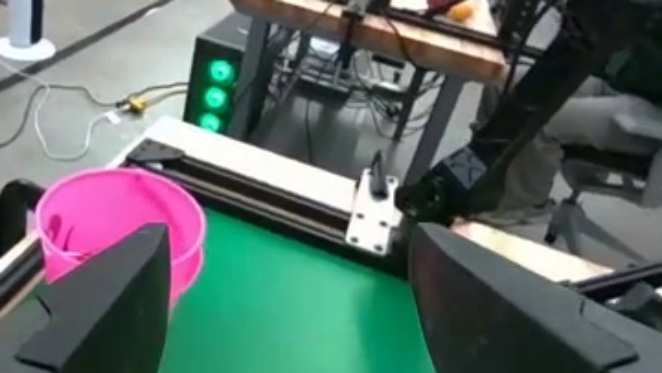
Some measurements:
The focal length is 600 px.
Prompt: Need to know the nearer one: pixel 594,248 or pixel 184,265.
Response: pixel 184,265

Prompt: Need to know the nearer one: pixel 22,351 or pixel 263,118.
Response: pixel 22,351

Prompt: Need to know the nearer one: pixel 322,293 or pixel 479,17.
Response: pixel 322,293

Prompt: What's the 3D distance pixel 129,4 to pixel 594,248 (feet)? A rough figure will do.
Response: 10

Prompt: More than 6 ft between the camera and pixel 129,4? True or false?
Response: true

